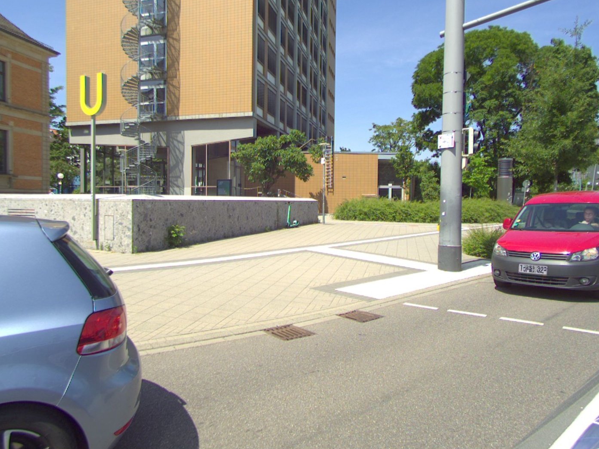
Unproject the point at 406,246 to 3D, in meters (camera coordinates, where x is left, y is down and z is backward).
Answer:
(-3.29, 0.65, -13.64)

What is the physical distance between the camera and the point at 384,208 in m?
28.2

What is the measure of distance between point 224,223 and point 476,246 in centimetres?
785

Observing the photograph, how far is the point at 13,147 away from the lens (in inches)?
990

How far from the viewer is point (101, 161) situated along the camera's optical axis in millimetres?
53892

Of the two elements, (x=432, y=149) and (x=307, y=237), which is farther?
(x=432, y=149)

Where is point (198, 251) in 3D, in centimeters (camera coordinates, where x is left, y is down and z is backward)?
(263, 69, -1100)

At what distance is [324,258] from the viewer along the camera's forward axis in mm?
10647

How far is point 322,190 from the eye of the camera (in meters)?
36.2

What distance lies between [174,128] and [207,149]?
22.6 ft

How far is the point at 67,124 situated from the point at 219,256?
33.6 m

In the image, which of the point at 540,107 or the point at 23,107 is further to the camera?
the point at 23,107

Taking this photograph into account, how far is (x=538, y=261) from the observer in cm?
746

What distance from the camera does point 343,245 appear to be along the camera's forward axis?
526 inches

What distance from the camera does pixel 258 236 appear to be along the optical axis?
1515 cm

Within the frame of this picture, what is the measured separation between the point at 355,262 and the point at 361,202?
1945 cm

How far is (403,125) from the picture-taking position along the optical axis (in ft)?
262

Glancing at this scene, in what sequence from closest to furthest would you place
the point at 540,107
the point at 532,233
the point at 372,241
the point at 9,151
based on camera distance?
the point at 532,233
the point at 372,241
the point at 540,107
the point at 9,151

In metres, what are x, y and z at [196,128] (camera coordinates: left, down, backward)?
(8.44, -7.54, -34.11)

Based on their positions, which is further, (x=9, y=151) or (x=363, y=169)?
(x=363, y=169)

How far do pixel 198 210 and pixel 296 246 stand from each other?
3.22 m

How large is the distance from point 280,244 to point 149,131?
26.3 meters

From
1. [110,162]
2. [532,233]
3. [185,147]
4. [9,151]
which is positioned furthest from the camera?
[110,162]
